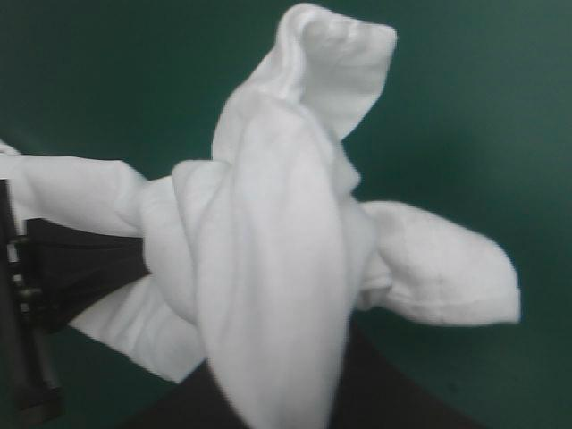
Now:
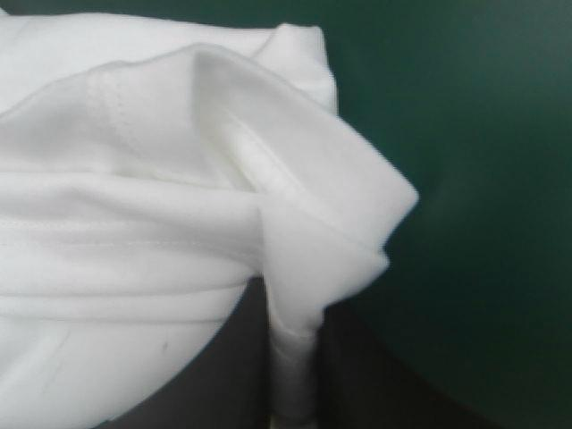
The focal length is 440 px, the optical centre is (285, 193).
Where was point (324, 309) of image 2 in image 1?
on the gripper
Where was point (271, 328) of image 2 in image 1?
on the gripper
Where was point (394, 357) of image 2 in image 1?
on the gripper
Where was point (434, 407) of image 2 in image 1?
on the gripper
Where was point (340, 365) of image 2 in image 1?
on the gripper
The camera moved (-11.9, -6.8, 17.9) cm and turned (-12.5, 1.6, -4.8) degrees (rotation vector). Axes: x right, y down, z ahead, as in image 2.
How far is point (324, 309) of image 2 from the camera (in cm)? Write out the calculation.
Same point in image 1: it moves with the camera, so can't triangulate
Estimated depth ≈ 9.8 cm
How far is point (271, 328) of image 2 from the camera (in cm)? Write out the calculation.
Same point in image 1: it moves with the camera, so can't triangulate
Estimated depth ≈ 9.7 cm
